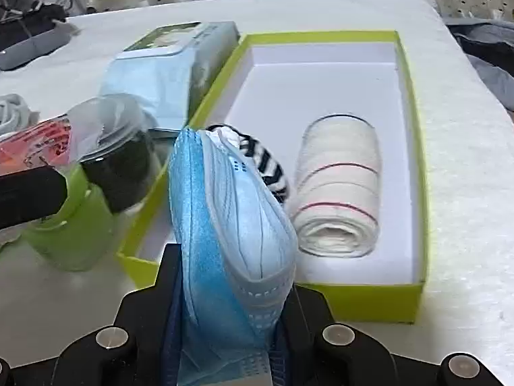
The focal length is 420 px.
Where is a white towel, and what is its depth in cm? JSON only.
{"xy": [335, 200], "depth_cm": 18.8}
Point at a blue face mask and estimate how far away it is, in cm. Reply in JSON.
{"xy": [234, 234], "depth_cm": 9.4}
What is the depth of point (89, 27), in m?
0.69
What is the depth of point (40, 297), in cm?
23.1
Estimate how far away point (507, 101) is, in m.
0.54
